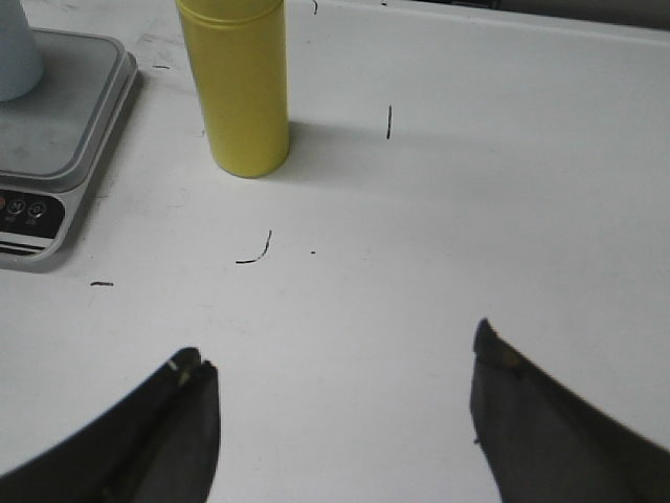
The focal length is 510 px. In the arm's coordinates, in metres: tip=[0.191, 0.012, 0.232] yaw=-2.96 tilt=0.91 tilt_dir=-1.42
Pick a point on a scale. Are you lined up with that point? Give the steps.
Scale: pixel (57, 128)
Spot straight below the gripper: (331, 493)
Offset right in the image: about -0.199 m
Offset up in the image: about 0.237 m
Image right, in the arm's axes = (cos(yaw), sin(yaw)) = (cos(-2.96), sin(-2.96)) = (-0.984, -0.181)
Image up, in the arm's axes = (-sin(yaw), cos(yaw)) = (0.181, -0.984)
Move = offset right * image right + offset up * image up = -0.199 * (-0.984, -0.181) + 0.237 * (0.181, -0.984) = (0.239, -0.197) m
Goal = tip + move = (0.191, 0.012) + (0.239, -0.197) = (0.430, -0.185) m
Distance to move = sqrt(0.239^2 + (-0.197)^2) = 0.310 m
Lined up (within 0.02 m)? 0.310 >= 0.02, so no
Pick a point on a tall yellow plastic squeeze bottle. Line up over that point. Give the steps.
Tall yellow plastic squeeze bottle: pixel (233, 37)
Spot straight below the gripper: (331, 493)
Offset right in the image: about -0.057 m
Offset up in the image: about 0.222 m
Image right, in the arm's axes = (cos(yaw), sin(yaw)) = (cos(-2.96), sin(-2.96)) = (-0.984, -0.181)
Image up, in the arm's axes = (-sin(yaw), cos(yaw)) = (0.181, -0.984)
Move = offset right * image right + offset up * image up = -0.057 * (-0.984, -0.181) + 0.222 * (0.181, -0.984) = (0.096, -0.208) m
Goal = tip + move = (0.191, 0.012) + (0.096, -0.208) = (0.287, -0.196) m
Distance to move = sqrt(0.096^2 + (-0.208)^2) = 0.229 m
Lined up to begin with (within 0.02 m)? 0.229 >= 0.02, so no
